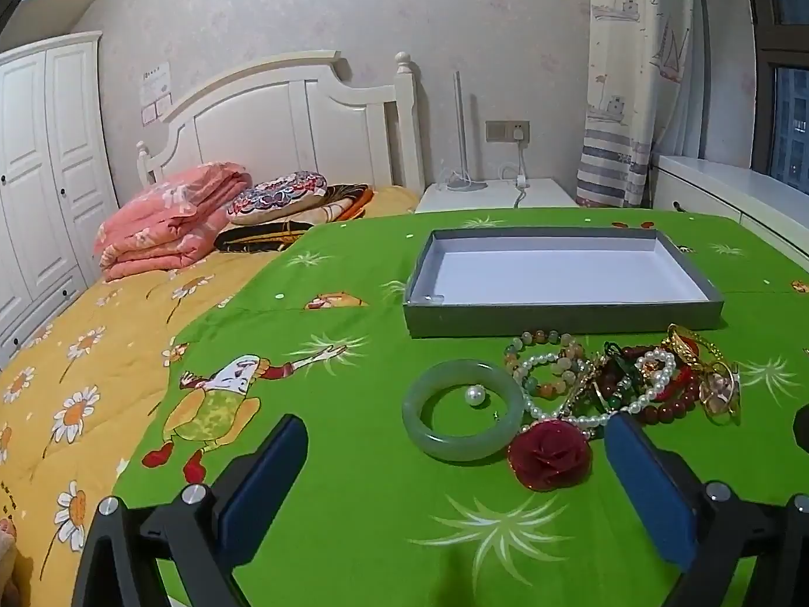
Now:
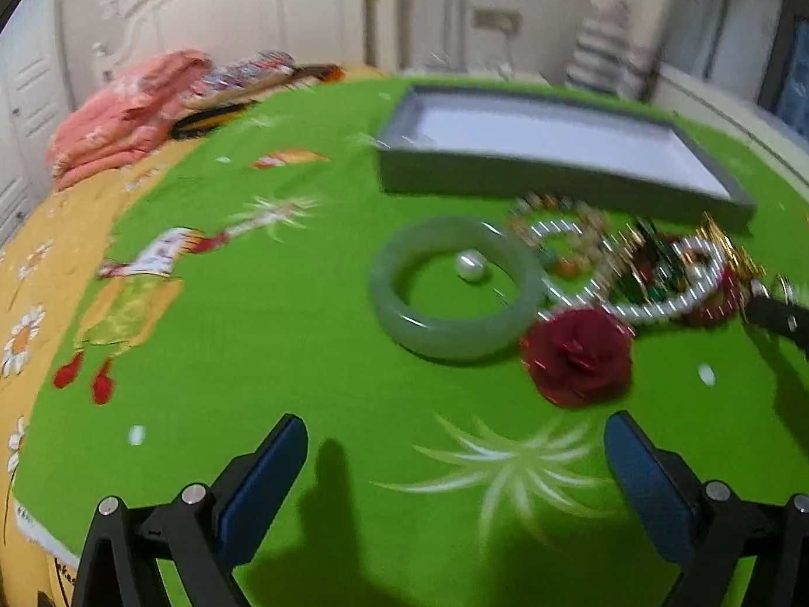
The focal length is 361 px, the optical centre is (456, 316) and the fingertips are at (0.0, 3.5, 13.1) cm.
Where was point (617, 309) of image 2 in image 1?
[579, 419]
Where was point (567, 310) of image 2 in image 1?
[537, 425]
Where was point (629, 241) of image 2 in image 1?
[595, 365]
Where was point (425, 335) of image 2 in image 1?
[441, 446]
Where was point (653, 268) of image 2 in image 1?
[618, 381]
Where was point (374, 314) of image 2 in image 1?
[404, 432]
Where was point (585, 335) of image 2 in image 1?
[546, 442]
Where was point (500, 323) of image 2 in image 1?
[494, 435]
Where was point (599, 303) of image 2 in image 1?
[563, 417]
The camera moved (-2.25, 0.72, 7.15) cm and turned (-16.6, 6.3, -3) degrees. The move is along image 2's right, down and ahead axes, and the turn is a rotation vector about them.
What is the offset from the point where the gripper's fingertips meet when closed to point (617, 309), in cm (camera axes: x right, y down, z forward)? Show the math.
Match in image 1: (579, 419)
Lens distortion: small
With the camera's turn undone = (579, 419) rotated by (16.6, -6.3, 3) degrees = (530, 315)
Disparity in x = 530 - 617 = -87 px
Pixels from centre = 530 - 456 = 74 px
Depth = (focal length * move right - pixels from centre * move ahead) / disparity = (361 * (-2.25) - 74 * 7.15) / (-87) = (-812.25 - 529.1) / (-87) = -1341.35 / (-87) = 15.4 cm
Right of the camera ~ 7.4 cm
Down from the camera ~ -0.3 cm
Offset = (right, down, depth) - fingertips = (7.4, -0.3, 15.4) - (0.0, 3.5, 13.1) = (7.4, -3.8, 2.3) cm
Is that point where the fingertips would close? no
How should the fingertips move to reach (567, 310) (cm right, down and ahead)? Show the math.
Match in image 1: (537, 425)
Lens distortion: small
With the camera's turn undone = (537, 425) rotated by (16.6, -6.3, 3) degrees = (491, 319)
Disparity in x = 491 - 567 = -76 px
Pixels from centre = 491 - 456 = 35 px
Depth = (focal length * move right - pixels from centre * move ahead) / disparity = (361 * (-2.25) - 35 * 7.15) / (-76) = (-812.25 - 250.25) / (-76) = -1062.5 / (-76) = 14.0 cm
Right of the camera = (x - centre x) * depth / focal length = (567 - 456) * 14.0 / 361 = 4.3 cm
Down from the camera = (y - centre y) * depth / focal length = (310 - 316) * 14.0 / 361 = -0.2 cm
Offset = (right, down, depth) - fingertips = (4.3, -0.2, 14.0) - (0.0, 3.5, 13.1) = (4.3, -3.7, 0.9) cm
Is that point where the fingertips would close? no
